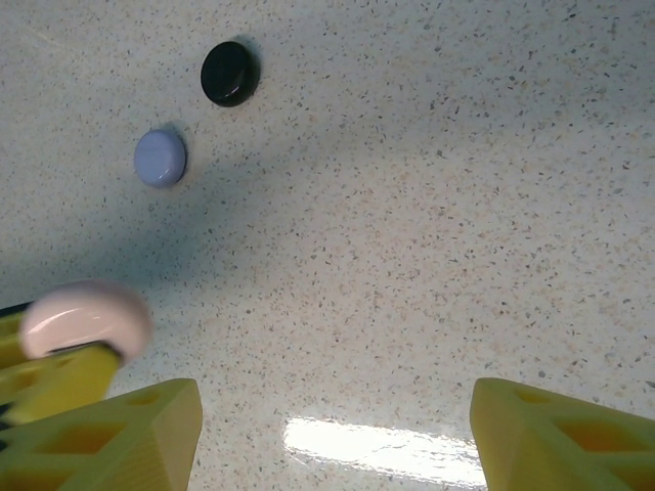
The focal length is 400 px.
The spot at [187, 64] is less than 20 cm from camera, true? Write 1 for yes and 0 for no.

0

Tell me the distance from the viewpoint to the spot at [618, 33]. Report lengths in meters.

0.215 m

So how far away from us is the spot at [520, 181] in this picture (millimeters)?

233 mm

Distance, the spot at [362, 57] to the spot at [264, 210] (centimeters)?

13.0 cm

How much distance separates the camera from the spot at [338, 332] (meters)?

0.279 m

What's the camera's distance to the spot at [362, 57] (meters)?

0.277 m

